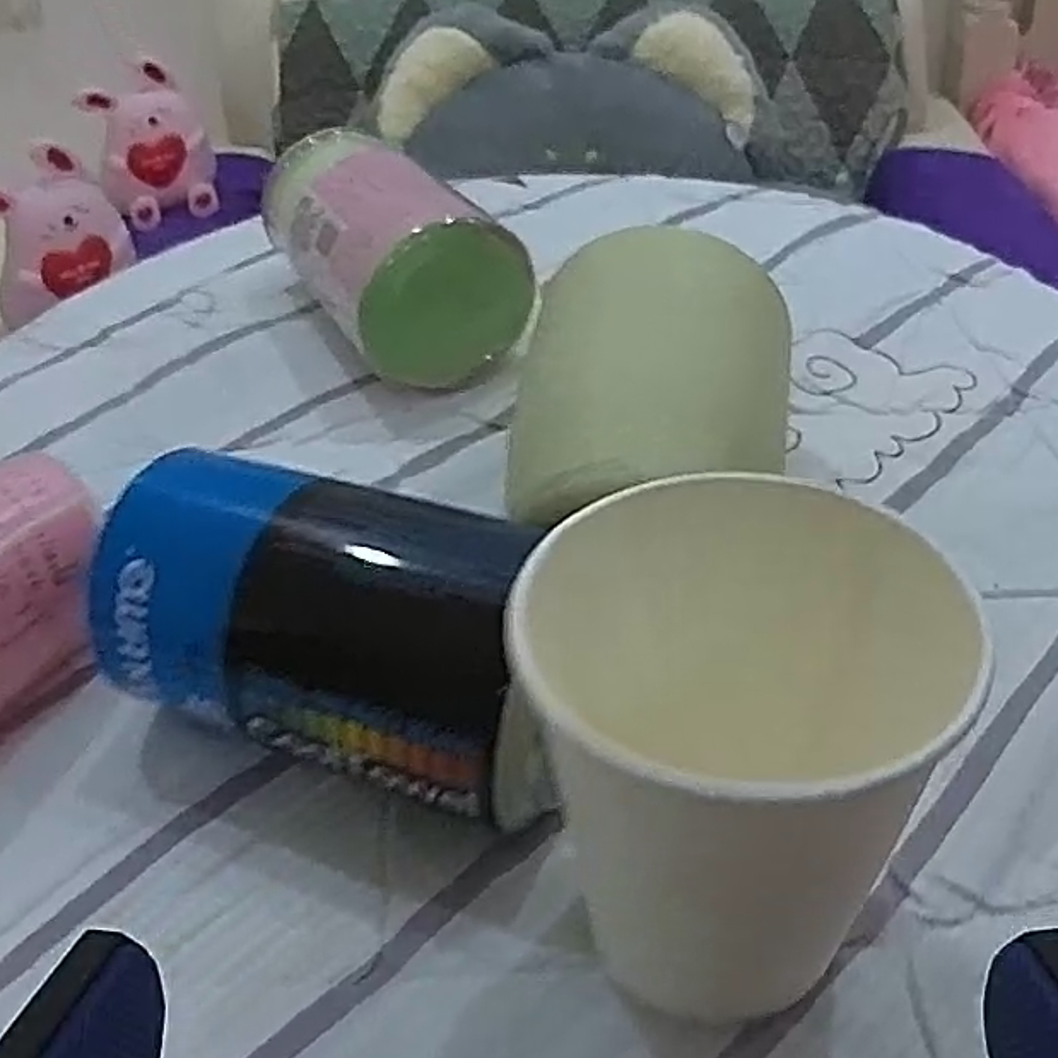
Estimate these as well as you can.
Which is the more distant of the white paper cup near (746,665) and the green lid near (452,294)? the green lid
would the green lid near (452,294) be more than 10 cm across no
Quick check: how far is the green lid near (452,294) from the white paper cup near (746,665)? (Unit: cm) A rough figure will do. 20 cm
